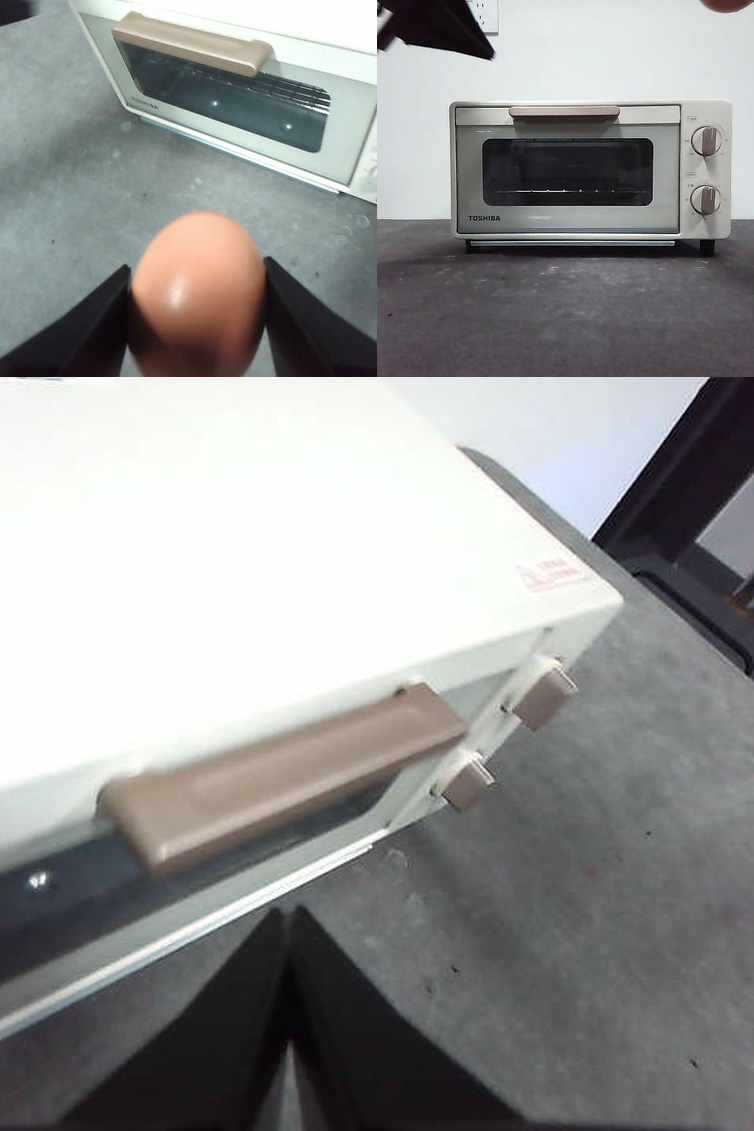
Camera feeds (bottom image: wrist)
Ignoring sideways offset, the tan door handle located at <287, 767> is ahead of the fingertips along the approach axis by 3.8 inches.
